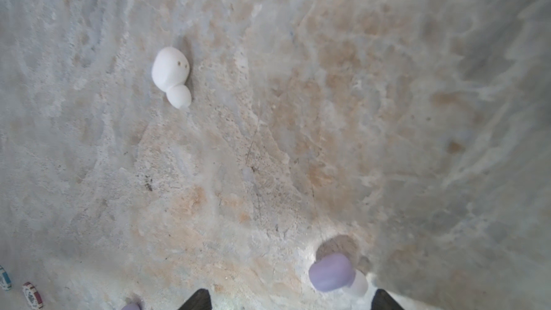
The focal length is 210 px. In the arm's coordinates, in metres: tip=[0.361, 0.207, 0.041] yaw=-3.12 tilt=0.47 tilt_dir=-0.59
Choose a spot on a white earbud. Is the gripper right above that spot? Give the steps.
White earbud: at (170, 72)
Going straight down, the gripper lands at: (301, 269)
Error right in the image: about -0.066 m
Error up in the image: about 0.099 m
Image right, in the arm's axes = (cos(yaw), sin(yaw)) = (cos(-3.12), sin(-3.12)) = (-1.000, -0.022)
Image up, in the arm's axes = (-sin(yaw), cos(yaw)) = (0.022, -1.000)
Move = error right * image right + error up * image up = -0.066 * (-1.000, -0.022) + 0.099 * (0.022, -1.000) = (0.068, -0.098) m
New position = tip + move = (0.361, 0.207) + (0.068, -0.098) = (0.429, 0.109) m
Distance to move = sqrt(0.068^2 + (-0.098)^2) = 0.119 m
Lined up (within 0.02 m)? 0.119 >= 0.02, so no
